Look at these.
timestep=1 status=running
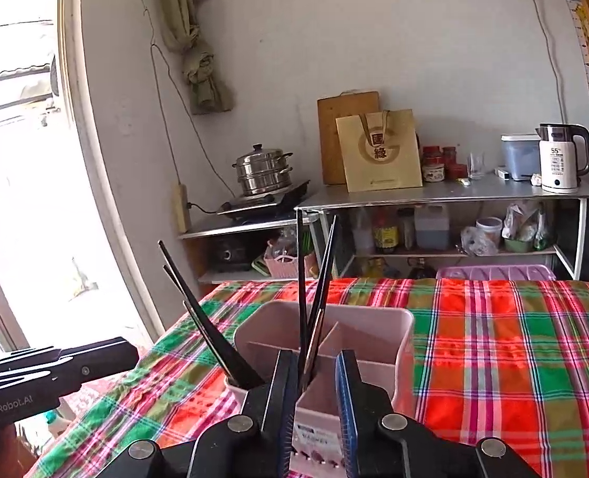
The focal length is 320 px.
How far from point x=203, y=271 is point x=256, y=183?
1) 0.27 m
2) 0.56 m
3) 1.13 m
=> 2
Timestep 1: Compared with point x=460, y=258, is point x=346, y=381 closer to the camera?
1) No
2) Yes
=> 2
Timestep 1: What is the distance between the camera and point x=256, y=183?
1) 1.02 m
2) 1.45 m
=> 2
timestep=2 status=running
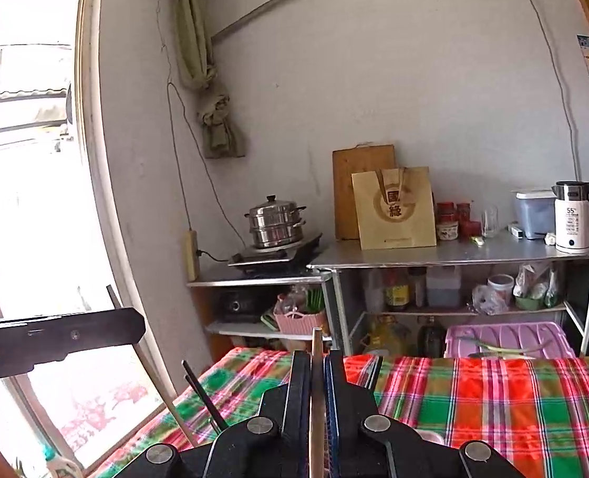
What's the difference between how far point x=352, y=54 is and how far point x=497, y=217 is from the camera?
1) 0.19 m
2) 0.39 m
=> 1
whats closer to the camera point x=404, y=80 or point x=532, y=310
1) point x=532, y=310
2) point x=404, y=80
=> 1
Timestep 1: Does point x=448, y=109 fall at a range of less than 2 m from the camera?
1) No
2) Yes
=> 2
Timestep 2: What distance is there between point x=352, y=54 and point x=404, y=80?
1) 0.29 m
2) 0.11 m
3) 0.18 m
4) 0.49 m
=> 1
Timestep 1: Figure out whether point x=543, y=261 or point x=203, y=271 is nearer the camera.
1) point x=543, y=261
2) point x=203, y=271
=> 1
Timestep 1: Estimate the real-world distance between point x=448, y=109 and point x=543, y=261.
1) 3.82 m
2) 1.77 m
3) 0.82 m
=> 3
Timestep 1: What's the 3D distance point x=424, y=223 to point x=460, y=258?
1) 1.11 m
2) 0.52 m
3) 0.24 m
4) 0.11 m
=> 3
